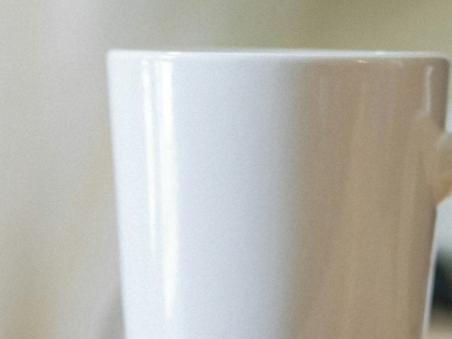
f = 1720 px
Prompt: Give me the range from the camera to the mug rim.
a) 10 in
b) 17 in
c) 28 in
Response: b)

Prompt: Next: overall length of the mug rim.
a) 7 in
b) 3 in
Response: b)

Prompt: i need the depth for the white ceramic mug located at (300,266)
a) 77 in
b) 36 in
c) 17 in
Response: c)

